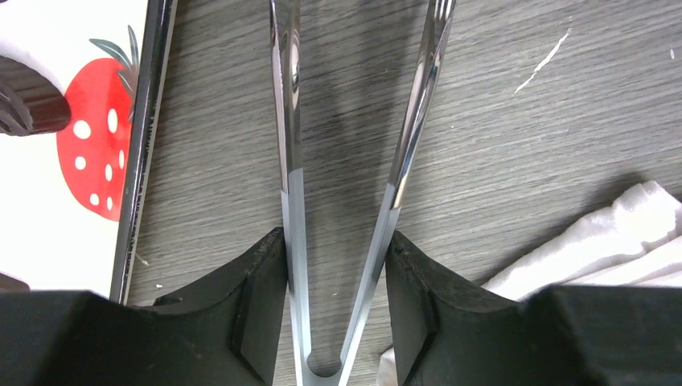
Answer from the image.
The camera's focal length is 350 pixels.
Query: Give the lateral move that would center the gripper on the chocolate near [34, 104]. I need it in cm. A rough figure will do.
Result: 10 left
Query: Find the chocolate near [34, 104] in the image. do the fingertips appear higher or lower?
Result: lower
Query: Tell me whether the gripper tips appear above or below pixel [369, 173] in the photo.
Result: below
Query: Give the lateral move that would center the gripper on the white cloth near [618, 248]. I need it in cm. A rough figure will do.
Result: 11 right
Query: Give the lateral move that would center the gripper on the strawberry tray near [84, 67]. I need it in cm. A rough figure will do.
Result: 9 left
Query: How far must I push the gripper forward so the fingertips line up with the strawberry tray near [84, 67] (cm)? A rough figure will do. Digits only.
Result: 3
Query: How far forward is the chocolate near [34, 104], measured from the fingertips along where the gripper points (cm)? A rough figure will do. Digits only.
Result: 2
